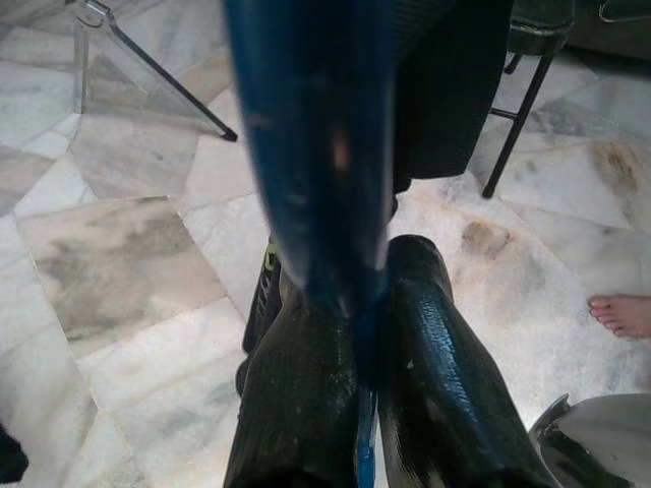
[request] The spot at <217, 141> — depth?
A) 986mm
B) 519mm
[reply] A
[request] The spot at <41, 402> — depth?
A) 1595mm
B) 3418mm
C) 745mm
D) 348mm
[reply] C
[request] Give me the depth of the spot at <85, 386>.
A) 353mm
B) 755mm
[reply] B
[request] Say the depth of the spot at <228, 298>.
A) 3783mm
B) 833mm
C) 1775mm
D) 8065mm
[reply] B
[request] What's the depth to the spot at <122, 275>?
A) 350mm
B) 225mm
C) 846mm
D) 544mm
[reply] C
